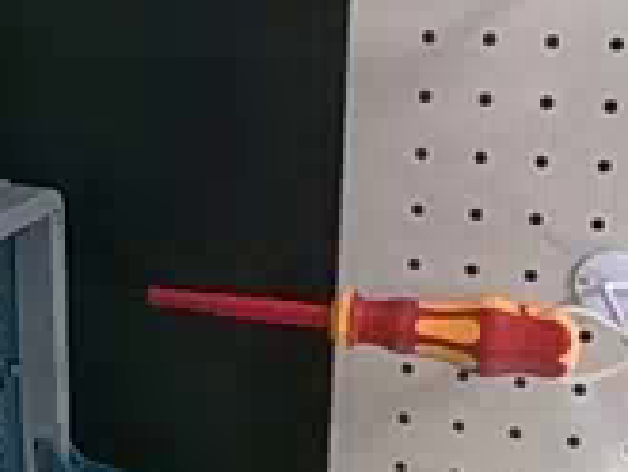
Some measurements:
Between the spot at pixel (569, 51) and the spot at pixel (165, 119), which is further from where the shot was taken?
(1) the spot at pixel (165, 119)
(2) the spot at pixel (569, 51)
1
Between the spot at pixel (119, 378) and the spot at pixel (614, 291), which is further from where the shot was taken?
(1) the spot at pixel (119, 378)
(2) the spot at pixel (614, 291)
1
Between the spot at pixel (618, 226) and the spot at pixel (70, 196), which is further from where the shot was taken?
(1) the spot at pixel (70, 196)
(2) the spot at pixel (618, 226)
1
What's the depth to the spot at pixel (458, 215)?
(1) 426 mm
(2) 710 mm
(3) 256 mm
1
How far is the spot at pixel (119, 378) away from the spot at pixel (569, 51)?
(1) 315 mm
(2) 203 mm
1
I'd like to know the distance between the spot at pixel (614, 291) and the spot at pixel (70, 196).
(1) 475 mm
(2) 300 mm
2
